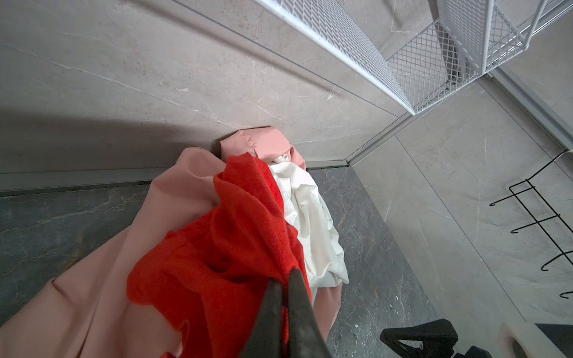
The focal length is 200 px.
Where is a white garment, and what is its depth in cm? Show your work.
Pixel: (307, 214)
Endpoints: (289, 161), (332, 286)
Size in pixels = √((332 − 289)² + (286 − 161)²) = 132 px
True size ≈ 20.4 cm
Distance = focal length × true size ÷ size in pixels = 200 × 20.4 ÷ 132 = 30.9 cm
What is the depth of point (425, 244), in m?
0.692
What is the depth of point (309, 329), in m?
0.064
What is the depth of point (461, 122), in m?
0.612
